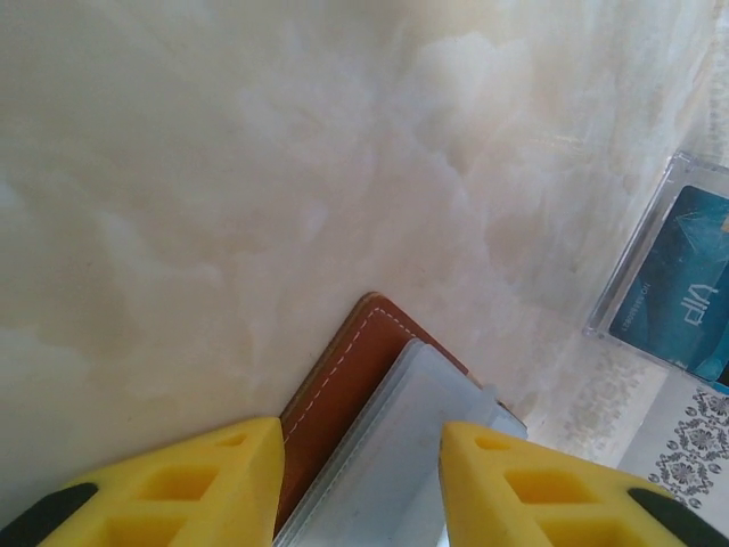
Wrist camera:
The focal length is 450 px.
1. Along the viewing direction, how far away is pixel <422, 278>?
4.5 inches or so.
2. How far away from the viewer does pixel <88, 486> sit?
That's 2.5 inches.
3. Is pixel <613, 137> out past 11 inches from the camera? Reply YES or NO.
NO
